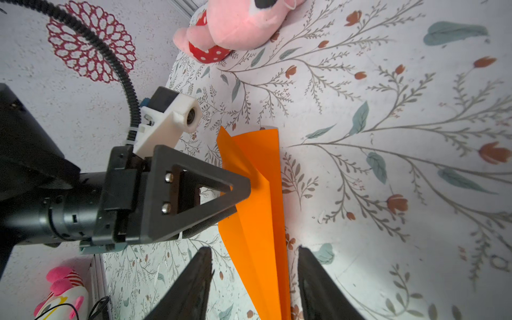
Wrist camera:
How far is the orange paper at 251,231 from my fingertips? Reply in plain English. Close to 6.8 cm.
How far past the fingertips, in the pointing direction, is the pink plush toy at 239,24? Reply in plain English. 19.2 cm ahead.
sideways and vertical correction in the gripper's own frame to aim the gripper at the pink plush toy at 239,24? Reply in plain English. It's 1.6 cm to the left and 12.2 cm up.
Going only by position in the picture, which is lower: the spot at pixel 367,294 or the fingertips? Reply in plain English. In the picture, the spot at pixel 367,294 appears lower than the fingertips.
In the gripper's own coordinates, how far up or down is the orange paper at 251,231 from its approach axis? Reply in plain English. The up/down offset of the orange paper at 251,231 from the tool axis, in the gripper frame, is 4.2 cm down.
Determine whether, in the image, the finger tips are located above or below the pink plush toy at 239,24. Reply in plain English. The finger tips appear below the pink plush toy at 239,24 in the image.
